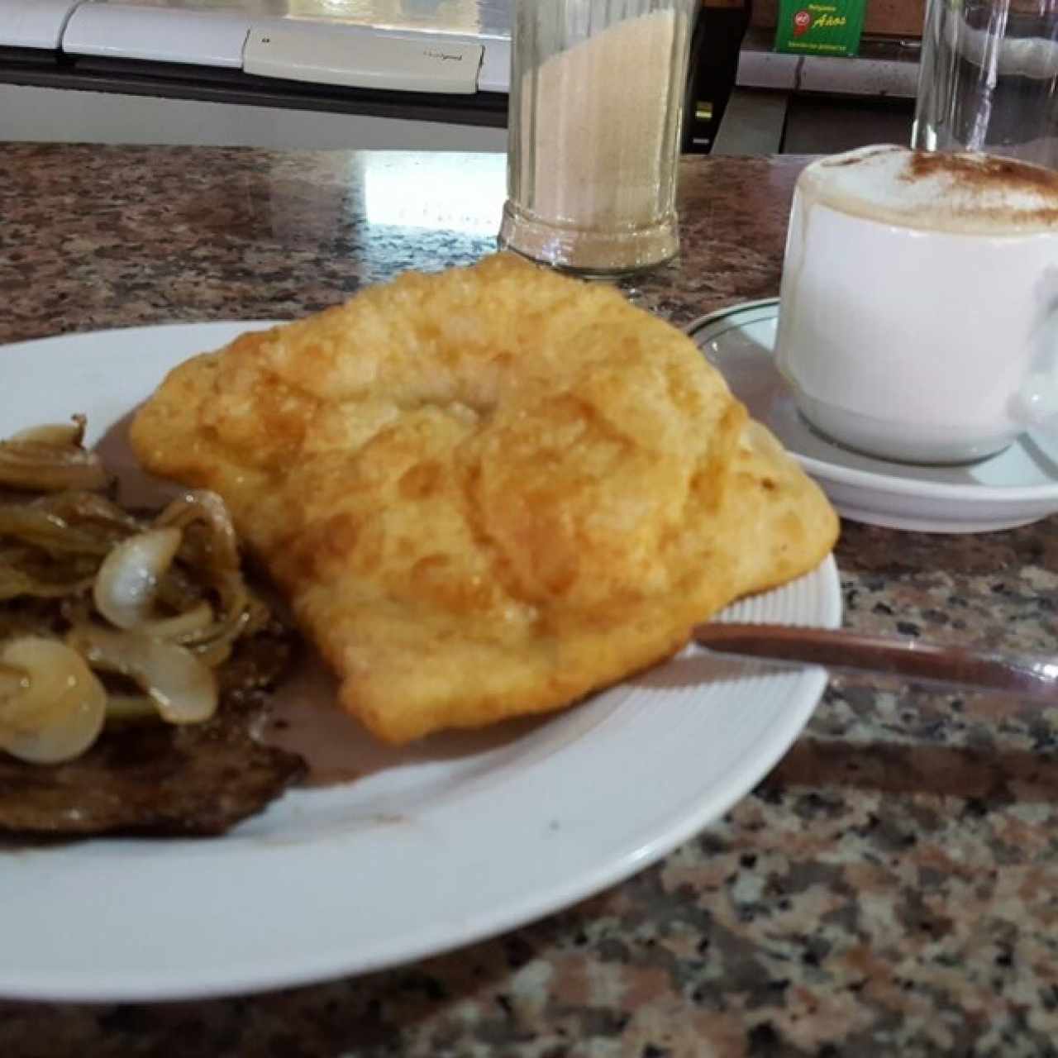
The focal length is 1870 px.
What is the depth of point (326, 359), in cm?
46.4
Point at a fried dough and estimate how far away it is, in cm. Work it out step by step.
Position in the image: (486, 487)
Opposite edges: (131, 434), (835, 535)
Size in the image = √((835 - 131)² + (535 - 434)²) = 711 px
True size ≈ 16.2 cm
Distance from the camera = focal length × true size / size in the image = 1870 × 16.2 / 711 = 42.6 cm
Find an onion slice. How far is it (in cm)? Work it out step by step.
Position in the image: (152, 669)
Opposite edges: (73, 628), (216, 705)
Size in the image = √((216 - 73)² + (705 - 628)²) = 162 px
True size ≈ 3.5 cm
Distance from the camera = focal length × true size / size in the image = 1870 × 3.5 / 162 = 40.4 cm
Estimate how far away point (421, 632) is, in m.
0.40
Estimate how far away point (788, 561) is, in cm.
42.0
